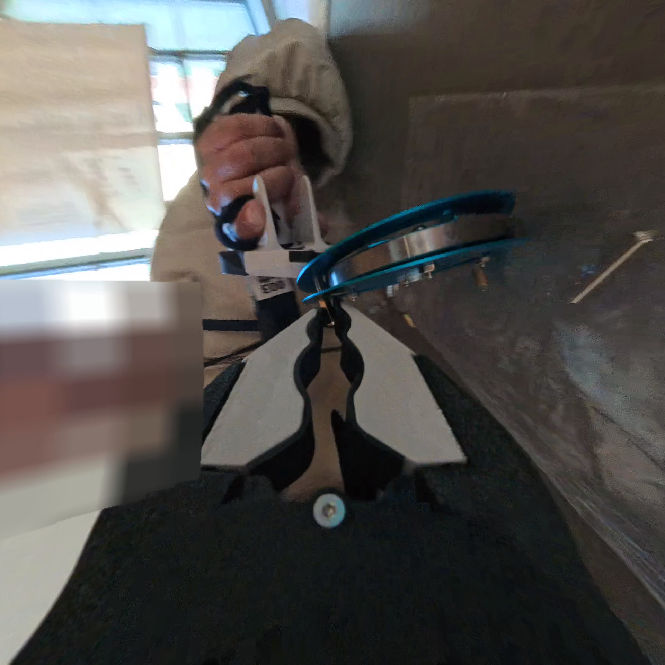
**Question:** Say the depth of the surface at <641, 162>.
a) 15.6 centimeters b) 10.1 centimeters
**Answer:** b) 10.1 centimeters

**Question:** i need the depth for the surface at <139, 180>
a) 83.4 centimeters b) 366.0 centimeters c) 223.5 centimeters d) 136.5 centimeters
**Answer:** c) 223.5 centimeters

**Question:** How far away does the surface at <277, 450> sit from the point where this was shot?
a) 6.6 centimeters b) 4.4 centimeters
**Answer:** a) 6.6 centimeters

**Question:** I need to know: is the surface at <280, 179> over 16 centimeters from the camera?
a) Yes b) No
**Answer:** a) Yes

